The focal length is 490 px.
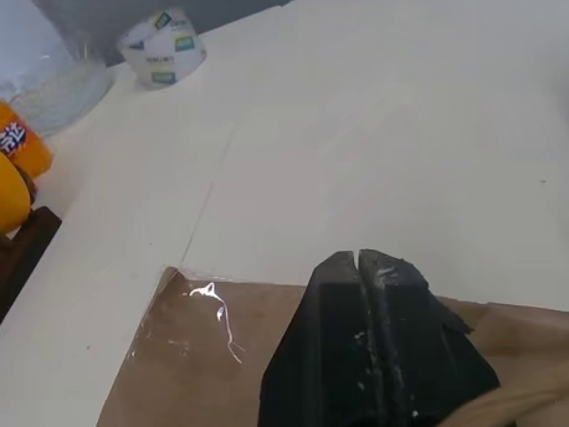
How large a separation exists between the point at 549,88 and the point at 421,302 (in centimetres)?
31.3

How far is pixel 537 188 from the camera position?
0.265 meters

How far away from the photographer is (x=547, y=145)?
285 millimetres

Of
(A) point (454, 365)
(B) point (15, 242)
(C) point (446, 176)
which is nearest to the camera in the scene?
(A) point (454, 365)

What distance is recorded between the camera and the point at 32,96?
2.008 ft

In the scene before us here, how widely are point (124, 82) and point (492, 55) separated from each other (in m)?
0.480

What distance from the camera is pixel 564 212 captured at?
0.247 metres

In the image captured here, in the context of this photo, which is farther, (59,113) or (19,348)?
(59,113)

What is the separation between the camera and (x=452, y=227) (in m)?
0.272

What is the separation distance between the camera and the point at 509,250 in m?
0.246

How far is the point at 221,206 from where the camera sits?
0.383m

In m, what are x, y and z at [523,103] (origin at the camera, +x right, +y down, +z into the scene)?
(0.161, -0.074, 0.321)

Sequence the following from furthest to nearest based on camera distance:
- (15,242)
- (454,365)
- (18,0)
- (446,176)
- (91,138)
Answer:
(18,0) → (91,138) → (15,242) → (446,176) → (454,365)

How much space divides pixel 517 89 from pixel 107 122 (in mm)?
460

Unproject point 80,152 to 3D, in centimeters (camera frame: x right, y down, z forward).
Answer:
(-22.9, -6.9, 56.8)

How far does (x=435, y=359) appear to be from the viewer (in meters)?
0.062

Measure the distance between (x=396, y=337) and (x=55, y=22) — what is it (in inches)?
38.92

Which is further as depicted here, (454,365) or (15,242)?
(15,242)

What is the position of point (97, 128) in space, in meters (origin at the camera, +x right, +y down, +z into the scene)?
(-0.221, -0.101, 0.600)

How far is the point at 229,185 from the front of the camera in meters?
0.399

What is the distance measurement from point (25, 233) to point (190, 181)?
14.9 cm
